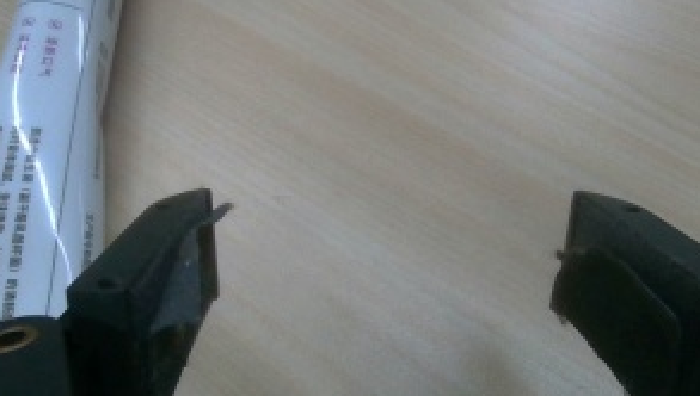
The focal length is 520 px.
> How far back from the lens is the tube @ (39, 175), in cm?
12.7 cm
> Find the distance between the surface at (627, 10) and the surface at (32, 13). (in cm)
19.9 cm
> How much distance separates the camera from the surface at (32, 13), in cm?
14.5 cm
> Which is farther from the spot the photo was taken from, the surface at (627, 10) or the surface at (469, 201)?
The surface at (627, 10)
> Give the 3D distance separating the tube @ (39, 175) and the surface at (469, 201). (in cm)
11.4 cm
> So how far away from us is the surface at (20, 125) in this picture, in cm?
13.1 cm
